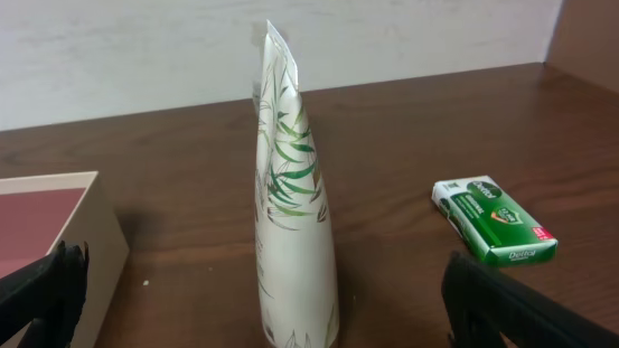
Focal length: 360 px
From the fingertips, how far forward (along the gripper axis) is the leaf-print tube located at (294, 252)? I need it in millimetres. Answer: 69 mm
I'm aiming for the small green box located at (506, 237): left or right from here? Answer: right
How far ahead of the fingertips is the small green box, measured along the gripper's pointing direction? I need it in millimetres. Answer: 150 mm
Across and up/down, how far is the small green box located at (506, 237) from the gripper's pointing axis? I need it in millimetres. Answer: right 184 mm, down 107 mm
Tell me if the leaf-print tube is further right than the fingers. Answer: yep
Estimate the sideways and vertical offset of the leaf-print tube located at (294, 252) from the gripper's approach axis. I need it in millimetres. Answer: right 15 mm, down 51 mm
